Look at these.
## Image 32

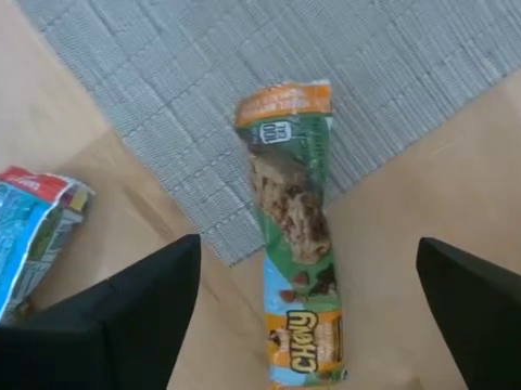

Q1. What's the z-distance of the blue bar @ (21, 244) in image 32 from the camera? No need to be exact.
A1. Roughly 140mm.

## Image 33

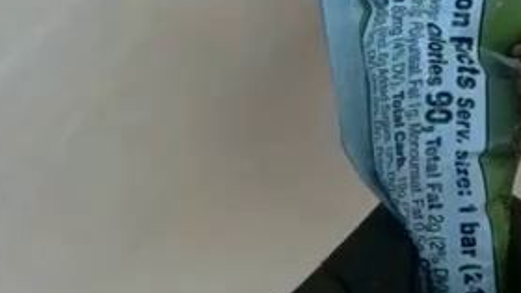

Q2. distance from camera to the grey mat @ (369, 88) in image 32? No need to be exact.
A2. Roughly 134mm.

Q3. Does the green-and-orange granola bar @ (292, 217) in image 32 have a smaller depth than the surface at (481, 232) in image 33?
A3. No.

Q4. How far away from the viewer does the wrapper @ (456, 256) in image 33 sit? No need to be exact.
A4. Roughly 75mm.

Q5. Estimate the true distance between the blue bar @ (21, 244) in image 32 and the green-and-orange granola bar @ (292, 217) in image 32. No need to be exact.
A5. Roughly 105mm.

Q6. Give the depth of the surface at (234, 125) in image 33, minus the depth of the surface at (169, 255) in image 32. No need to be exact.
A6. 59mm.

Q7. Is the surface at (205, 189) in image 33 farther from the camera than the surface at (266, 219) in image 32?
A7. Yes.

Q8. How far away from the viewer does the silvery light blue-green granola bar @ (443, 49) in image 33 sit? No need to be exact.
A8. Roughly 70mm.

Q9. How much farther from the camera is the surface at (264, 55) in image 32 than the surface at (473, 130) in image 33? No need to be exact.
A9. 66mm.

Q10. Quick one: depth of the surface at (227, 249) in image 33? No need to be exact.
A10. Roughly 151mm.

